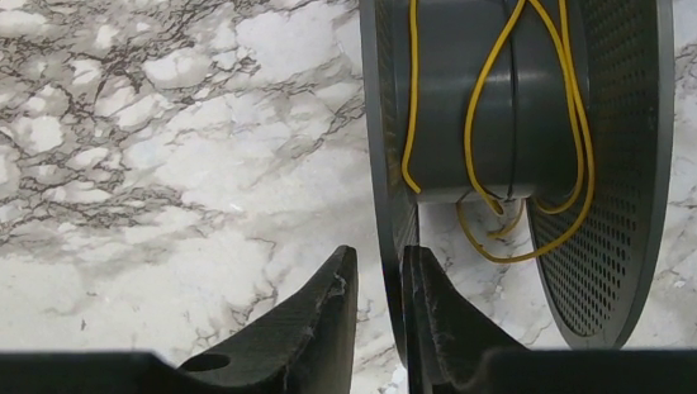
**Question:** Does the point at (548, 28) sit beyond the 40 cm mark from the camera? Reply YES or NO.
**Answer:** NO

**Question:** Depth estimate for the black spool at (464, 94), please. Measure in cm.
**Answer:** about 17.6 cm

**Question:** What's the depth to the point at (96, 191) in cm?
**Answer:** about 34.4 cm

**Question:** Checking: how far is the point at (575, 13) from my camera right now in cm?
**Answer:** about 17.2 cm

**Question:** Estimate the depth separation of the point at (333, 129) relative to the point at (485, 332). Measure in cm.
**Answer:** about 23.5 cm

